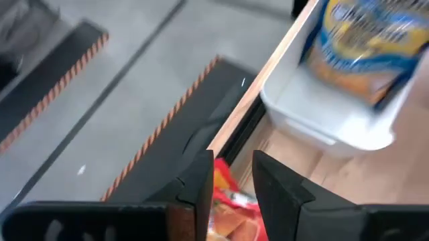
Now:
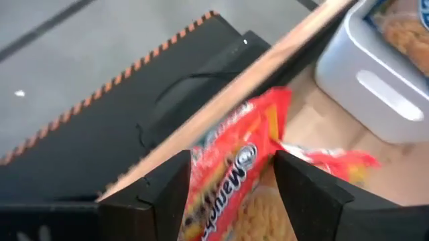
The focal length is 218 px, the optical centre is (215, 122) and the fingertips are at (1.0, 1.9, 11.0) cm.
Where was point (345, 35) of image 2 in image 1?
[264, 101]
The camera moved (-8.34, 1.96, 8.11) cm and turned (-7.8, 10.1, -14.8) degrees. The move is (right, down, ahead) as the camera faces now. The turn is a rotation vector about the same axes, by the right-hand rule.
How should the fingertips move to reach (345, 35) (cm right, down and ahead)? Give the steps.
Match in image 1: (264, 101)
Lens distortion: small
Without the rotation = (264, 101) rotated by (7.8, -10.1, 14.8) degrees = (233, 80)
Parallax in x = 233 − 345 = -112 px
Pixels from centre = 233 − 215 = 18 px
Depth = (focal length × move right − pixels from centre × move ahead) ÷ parallax = (218 × (-8.34) − 18 × 8.11) ÷ (-112) = (-1818.12 − 145.98) ÷ (-112) = -1964.1 ÷ (-112) = 17.5 cm
Right of the camera ≈ 10.5 cm
Down from the camera ≈ -7.2 cm
From the fingertips = (right, down, depth) − fingertips = (10.5, -7.2, 17.5) − (1.0, 1.9, 11.0) = (9.5, -9.1, 6.5) cm
Between the fingers? no
